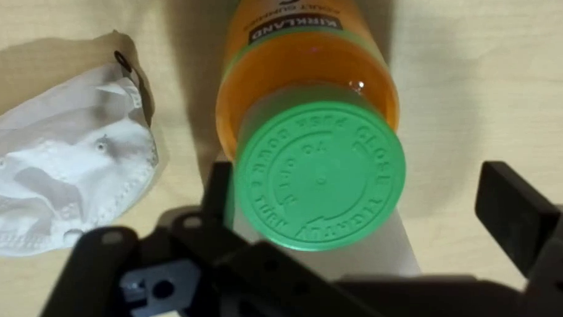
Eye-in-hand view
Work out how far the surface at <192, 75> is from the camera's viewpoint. About 14.3 in.
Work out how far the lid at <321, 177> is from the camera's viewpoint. About 7.5 in.
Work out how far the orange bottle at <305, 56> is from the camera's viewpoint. About 8.0 in.
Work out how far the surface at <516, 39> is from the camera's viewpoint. About 13.8 in.
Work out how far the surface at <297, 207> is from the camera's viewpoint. About 7.7 in.
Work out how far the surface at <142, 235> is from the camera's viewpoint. About 18.5 in.
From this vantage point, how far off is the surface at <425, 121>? About 15.4 in.
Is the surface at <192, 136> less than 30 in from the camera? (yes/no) Yes.
